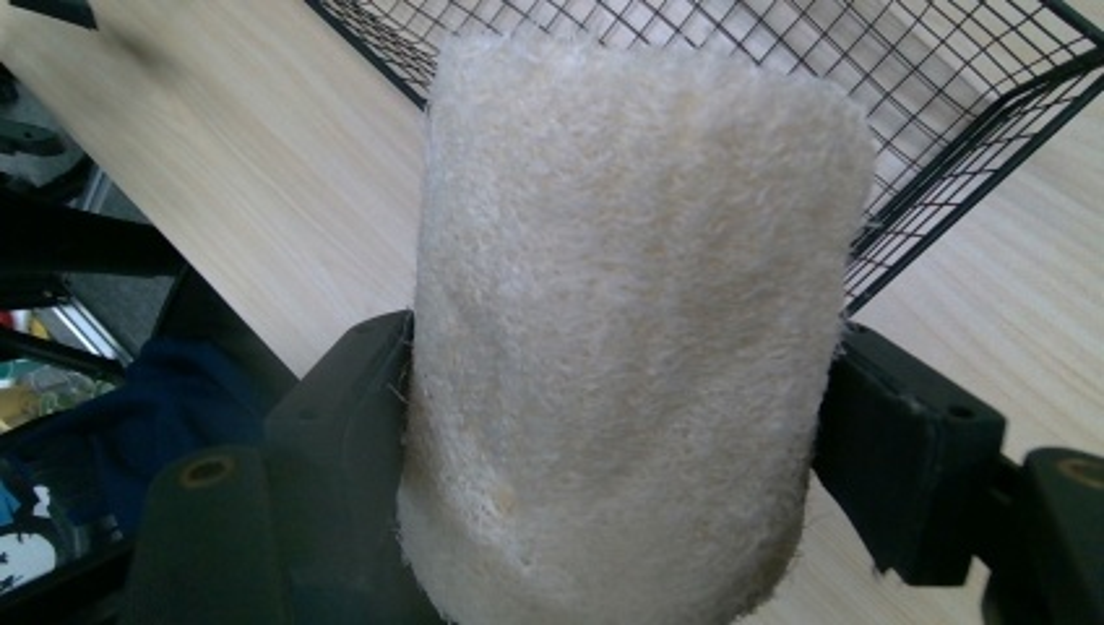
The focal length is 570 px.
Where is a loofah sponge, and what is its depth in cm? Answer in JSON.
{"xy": [649, 175], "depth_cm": 5.7}
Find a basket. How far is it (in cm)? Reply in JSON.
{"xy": [972, 71], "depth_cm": 22.1}
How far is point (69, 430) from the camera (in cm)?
45.4
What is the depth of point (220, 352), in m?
0.45
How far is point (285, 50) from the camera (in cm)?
32.7
